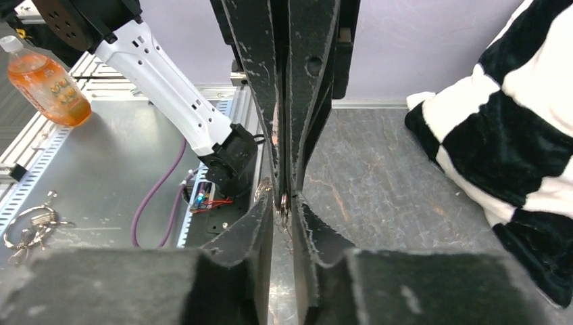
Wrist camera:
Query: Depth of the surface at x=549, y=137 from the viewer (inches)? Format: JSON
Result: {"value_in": 15.8}
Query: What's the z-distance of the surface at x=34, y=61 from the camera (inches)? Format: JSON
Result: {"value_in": 23.0}
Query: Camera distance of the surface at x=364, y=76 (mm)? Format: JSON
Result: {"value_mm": 715}
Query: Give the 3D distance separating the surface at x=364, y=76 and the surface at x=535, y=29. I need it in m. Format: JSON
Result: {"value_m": 0.330}
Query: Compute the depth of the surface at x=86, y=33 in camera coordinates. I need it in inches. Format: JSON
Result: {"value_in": 13.0}
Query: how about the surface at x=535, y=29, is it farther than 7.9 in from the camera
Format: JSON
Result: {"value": true}
